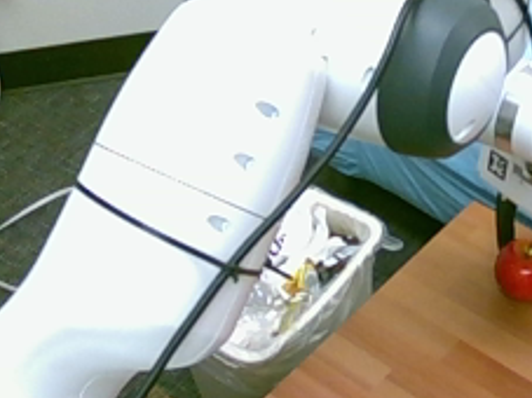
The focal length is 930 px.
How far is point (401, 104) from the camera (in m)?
0.537
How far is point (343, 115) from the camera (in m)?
0.571
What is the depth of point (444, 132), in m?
0.546
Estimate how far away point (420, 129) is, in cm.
54.4
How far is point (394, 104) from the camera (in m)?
0.539
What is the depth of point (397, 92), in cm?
53.5
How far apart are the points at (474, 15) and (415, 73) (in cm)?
5.1
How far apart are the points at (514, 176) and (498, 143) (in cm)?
17.7
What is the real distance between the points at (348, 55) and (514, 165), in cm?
59.4
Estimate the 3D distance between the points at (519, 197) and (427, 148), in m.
0.581
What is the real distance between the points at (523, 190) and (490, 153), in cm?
6.6
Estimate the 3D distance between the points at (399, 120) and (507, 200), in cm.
62.6
